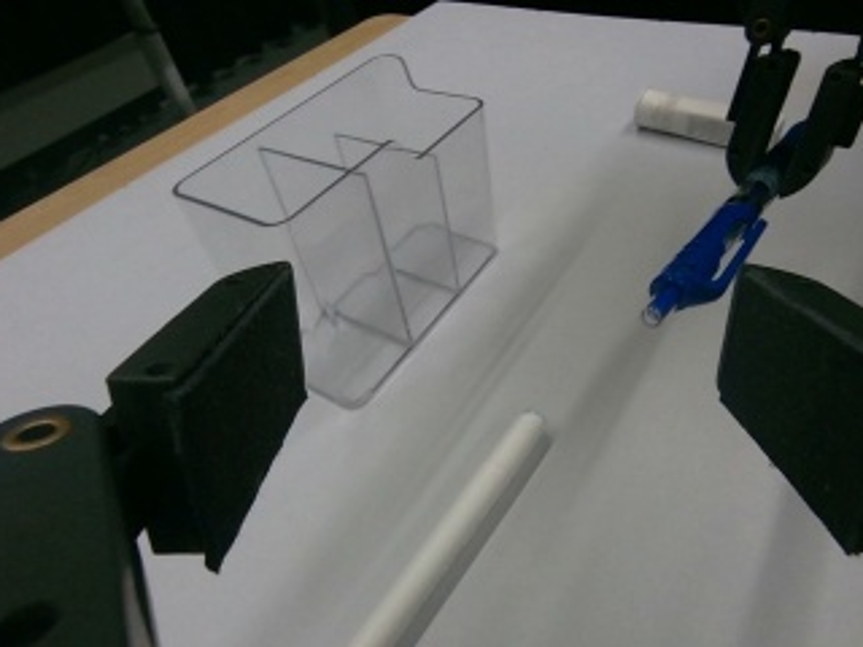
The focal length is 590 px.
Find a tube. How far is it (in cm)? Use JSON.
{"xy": [467, 527], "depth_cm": 21.1}
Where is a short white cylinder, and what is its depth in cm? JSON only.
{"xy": [683, 114], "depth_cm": 37.3}
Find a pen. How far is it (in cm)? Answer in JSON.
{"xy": [707, 257], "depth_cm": 15.7}
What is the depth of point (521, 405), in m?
0.25
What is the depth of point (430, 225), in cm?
26.0
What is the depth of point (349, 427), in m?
0.26
